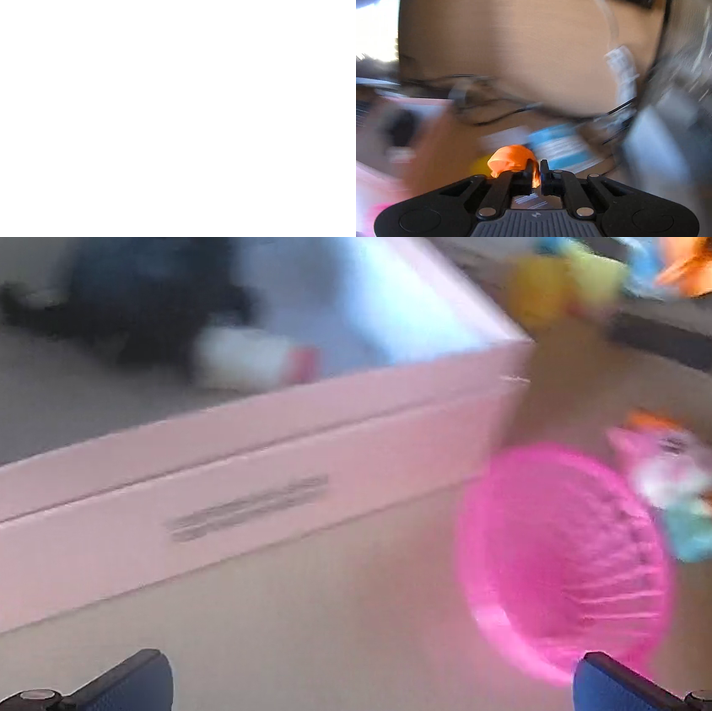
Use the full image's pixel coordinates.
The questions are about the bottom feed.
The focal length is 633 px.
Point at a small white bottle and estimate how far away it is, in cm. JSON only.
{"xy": [250, 361], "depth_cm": 24.1}
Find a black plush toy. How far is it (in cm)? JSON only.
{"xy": [149, 276], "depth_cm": 20.9}
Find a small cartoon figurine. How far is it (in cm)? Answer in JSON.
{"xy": [682, 487], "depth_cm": 22.6}
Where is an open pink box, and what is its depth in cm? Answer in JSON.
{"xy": [200, 487], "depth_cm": 17.2}
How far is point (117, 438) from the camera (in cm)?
14.6
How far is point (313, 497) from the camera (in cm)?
20.3
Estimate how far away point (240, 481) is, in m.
0.178
